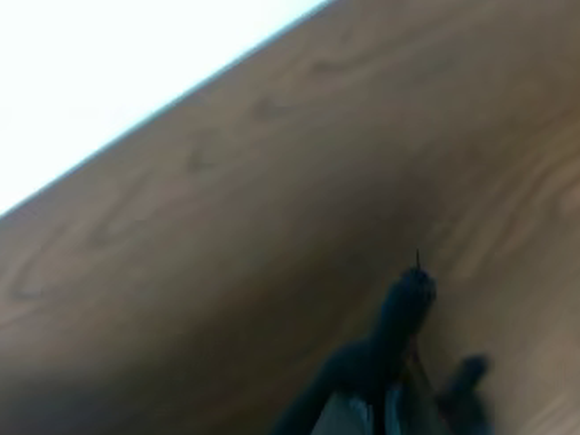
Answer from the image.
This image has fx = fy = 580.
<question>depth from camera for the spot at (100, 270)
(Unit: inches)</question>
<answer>25.1</answer>
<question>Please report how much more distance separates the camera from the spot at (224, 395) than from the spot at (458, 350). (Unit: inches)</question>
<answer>2.9</answer>
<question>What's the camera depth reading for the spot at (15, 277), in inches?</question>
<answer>26.8</answer>
